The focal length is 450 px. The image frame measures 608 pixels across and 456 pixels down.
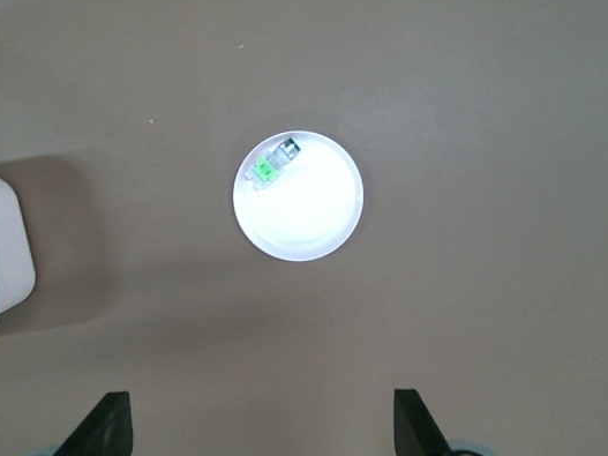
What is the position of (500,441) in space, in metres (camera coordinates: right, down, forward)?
(0.303, 0.330, 0.688)

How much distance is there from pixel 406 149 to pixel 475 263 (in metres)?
0.197

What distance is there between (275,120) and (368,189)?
16.8 cm

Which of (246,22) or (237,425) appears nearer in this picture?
(246,22)

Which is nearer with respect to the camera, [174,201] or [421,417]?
[421,417]

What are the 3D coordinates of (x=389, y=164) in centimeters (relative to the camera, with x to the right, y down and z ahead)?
(12.3, -9.1, 64.9)

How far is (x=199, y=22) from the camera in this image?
63.3cm

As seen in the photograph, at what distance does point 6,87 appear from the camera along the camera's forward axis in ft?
2.111

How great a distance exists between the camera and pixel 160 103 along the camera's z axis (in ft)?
2.113

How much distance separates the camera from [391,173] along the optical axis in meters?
0.650

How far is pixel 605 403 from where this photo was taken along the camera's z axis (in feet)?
2.230

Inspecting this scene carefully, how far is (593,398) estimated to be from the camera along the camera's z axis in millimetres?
679

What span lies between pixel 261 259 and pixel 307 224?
0.283ft

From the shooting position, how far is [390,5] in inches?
24.72

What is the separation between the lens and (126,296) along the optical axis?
673 millimetres

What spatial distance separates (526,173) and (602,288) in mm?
206

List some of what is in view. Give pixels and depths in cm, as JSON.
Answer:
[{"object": "pink plate", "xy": [300, 195], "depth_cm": 65.4}]
